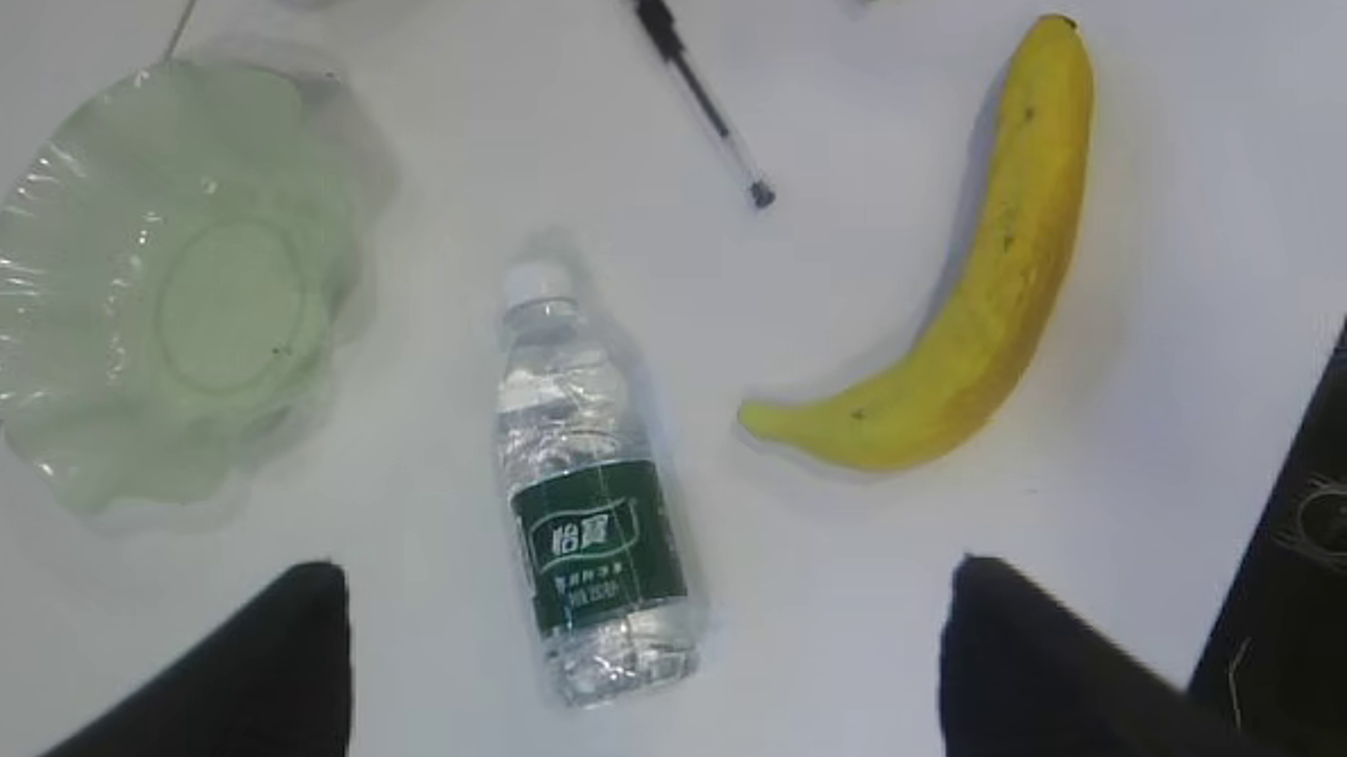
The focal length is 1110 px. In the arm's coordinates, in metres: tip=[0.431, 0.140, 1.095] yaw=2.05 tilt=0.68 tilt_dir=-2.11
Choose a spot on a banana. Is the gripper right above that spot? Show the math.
Banana: at (901, 418)
Going straight down, the gripper lands at: (974, 601)
Error right in the picture ≈ -0.018 m
Error up in the picture ≈ 0.065 m
Picture right, in the arm's axes = (cos(yaw), sin(yaw)) = (cos(2.05), sin(2.05)) = (-0.461, 0.887)
Picture up, in the arm's axes = (-sin(yaw), cos(yaw)) = (-0.887, -0.461)
Move = error right · picture right + error up · picture up = -0.018 · (-0.461, 0.887) + 0.065 · (-0.887, -0.461) = (-0.049, -0.046) m
New position = tip + move = (0.431, 0.140) + (-0.049, -0.046) = (0.382, 0.094) m
Distance to move = √((-0.049)² + (-0.046)²) = 0.067 m
Lined up (within 0.02 m)? 0.067 ≥ 0.02, so no
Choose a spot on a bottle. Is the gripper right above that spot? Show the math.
Bottle: at (579, 472)
Going straight down, the gripper lands at: (974, 601)
Error right in the picture ≈ -0.136 m
Error up in the picture ≈ 0.046 m
Picture right, in the arm's axes = (cos(yaw), sin(yaw)) = (cos(2.05), sin(2.05)) = (-0.461, 0.887)
Picture up, in the arm's axes = (-sin(yaw), cos(yaw)) = (-0.887, -0.461)
Move = error right · picture right + error up · picture up = -0.136 · (-0.461, 0.887) + 0.046 · (-0.887, -0.461) = (0.022, -0.142) m
New position = tip + move = (0.431, 0.140) + (0.022, -0.142) = (0.453, -0.002) m
Distance to move = √(0.022² + (-0.142)²) = 0.144 m
Lined up (within 0.02 m)? 0.144 ≥ 0.02, so no
